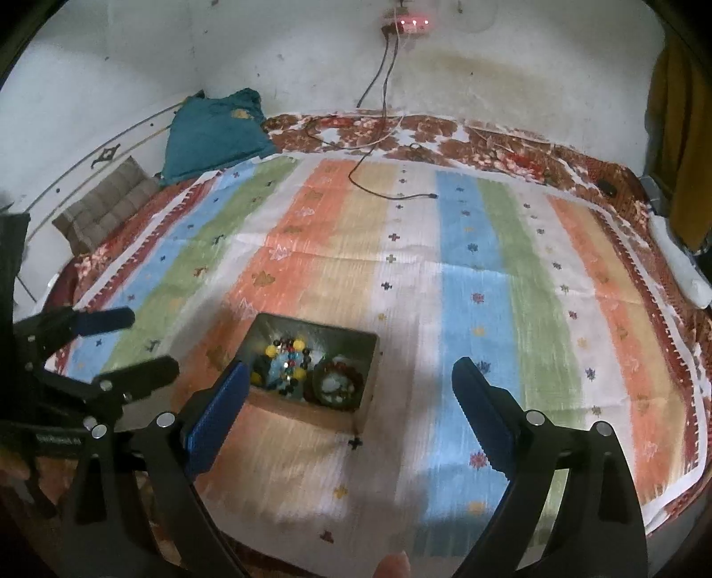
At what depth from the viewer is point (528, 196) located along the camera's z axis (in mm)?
610

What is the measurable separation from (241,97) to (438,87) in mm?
827

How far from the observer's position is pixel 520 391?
28.2 centimetres

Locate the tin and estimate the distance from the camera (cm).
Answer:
(312, 369), 31.3 cm

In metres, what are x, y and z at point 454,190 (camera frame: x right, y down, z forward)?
(0.241, -0.245, 0.603)

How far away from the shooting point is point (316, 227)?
508mm

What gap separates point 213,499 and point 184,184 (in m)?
0.837

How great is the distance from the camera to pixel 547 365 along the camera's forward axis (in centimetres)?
30.1

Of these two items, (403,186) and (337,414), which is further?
(403,186)

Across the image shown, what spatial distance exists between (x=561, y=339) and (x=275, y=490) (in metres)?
0.428

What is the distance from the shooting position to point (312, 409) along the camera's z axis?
22.6 centimetres

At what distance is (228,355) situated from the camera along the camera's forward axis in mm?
323

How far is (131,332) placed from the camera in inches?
13.48

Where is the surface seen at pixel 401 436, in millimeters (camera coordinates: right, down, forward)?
(48, 153, 258)

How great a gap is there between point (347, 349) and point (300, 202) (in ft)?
1.265

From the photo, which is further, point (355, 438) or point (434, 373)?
point (434, 373)

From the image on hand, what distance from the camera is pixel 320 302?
391mm

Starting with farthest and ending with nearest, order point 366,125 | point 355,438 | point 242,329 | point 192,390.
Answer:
point 366,125 > point 242,329 > point 192,390 > point 355,438
